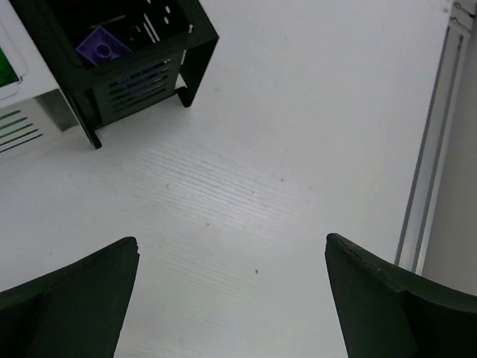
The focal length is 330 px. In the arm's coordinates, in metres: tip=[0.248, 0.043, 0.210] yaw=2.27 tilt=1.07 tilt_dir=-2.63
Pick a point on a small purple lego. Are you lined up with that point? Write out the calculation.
Small purple lego: pixel (102, 46)
Spot straight below the gripper: (179, 248)
Error right in the image ≈ -0.078 m
Error up in the image ≈ 0.175 m
Image right, in the arm's axes = (cos(yaw), sin(yaw)) = (cos(2.27), sin(2.27)) = (-0.644, 0.765)
Image up, in the arm's axes = (-sin(yaw), cos(yaw)) = (-0.765, -0.644)
Move = error right * image right + error up * image up = -0.078 * (-0.644, 0.765) + 0.175 * (-0.765, -0.644) = (-0.084, -0.172) m
Goal = tip + move = (0.248, 0.043) + (-0.084, -0.172) = (0.164, -0.129) m
Length of the move = sqrt((-0.084)^2 + (-0.172)^2) = 0.191 m
Lined up (within 0.02 m)? 0.191 >= 0.02, so no
